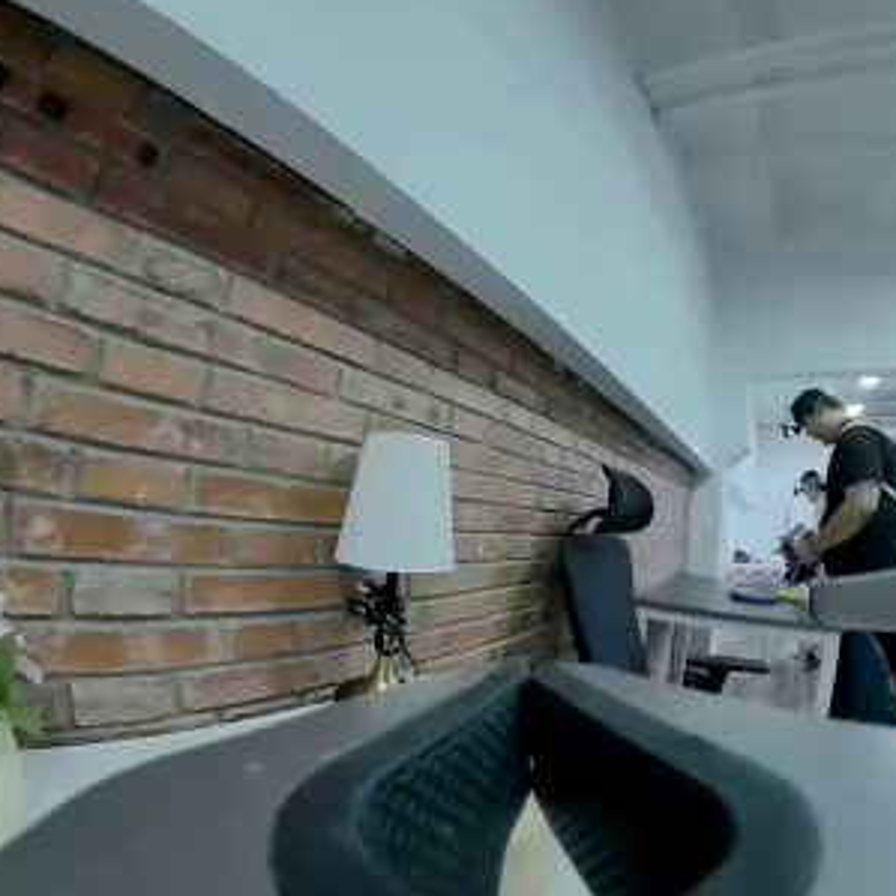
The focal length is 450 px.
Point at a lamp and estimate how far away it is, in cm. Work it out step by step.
Pixel: (397, 525)
Edge pixels: (346, 564), (453, 564)
Apparent span = 453 − 346 = 107 px
Real span ≈ 13.8 cm
Depth = focal length × real span ÷ apparent span = 450 × 13.8 ÷ 107 = 58.0 cm
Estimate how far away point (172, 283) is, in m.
0.43
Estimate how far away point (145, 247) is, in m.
0.40
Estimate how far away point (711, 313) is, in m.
3.12
